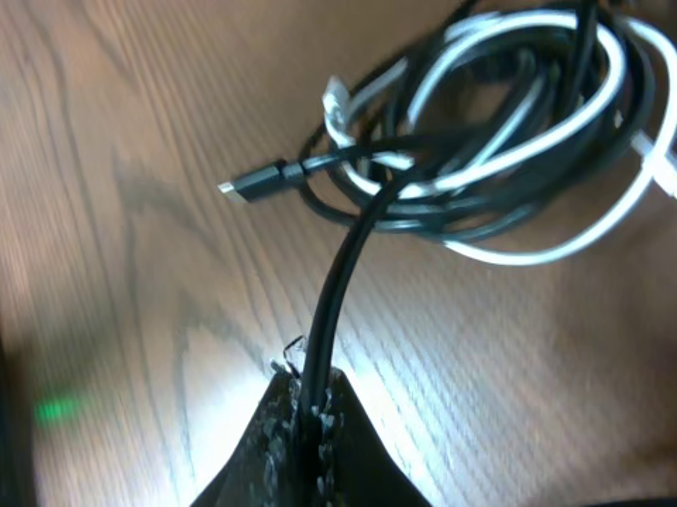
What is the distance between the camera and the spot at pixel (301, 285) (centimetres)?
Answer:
Roughly 21.4 cm.
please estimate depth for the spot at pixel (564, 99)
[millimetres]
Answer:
I'd estimate 152 mm.
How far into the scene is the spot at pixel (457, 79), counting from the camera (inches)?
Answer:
Estimated at 7.9 in.
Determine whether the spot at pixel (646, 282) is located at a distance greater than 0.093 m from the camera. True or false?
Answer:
True.
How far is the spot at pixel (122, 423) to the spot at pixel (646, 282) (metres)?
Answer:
About 0.254 m apart.
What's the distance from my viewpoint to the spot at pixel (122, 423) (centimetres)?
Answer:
It's about 24.6 cm away.
